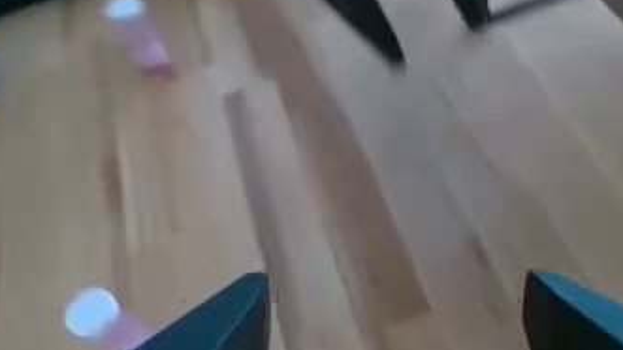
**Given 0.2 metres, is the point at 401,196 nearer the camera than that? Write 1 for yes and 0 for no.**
0

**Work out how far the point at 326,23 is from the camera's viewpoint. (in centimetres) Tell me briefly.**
The distance from the camera to the point at 326,23 is 51.3 centimetres.

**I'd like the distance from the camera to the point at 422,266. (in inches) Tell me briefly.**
The z-distance from the camera to the point at 422,266 is 14.3 inches.

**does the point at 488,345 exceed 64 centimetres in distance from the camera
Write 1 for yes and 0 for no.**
0

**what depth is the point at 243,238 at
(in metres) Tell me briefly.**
The estimated depth of the point at 243,238 from the camera is 0.406 metres.

